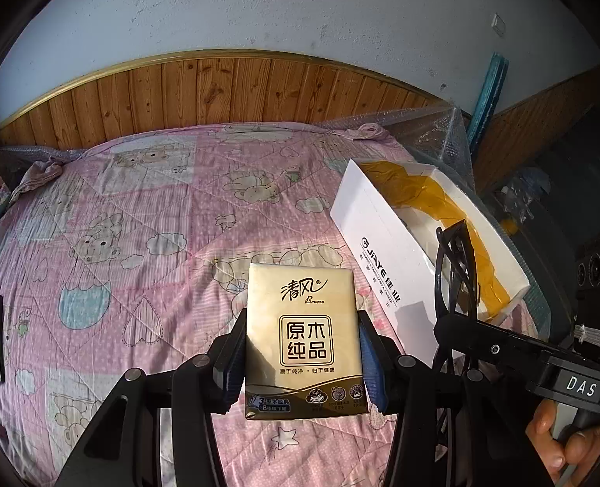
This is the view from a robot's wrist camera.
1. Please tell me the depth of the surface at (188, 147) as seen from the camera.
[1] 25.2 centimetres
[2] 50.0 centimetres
2
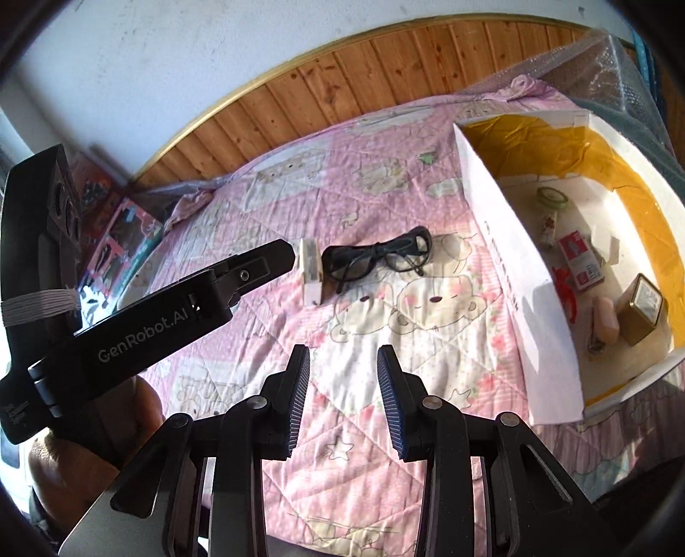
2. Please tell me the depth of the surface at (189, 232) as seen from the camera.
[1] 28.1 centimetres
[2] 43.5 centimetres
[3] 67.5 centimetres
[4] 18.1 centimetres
3
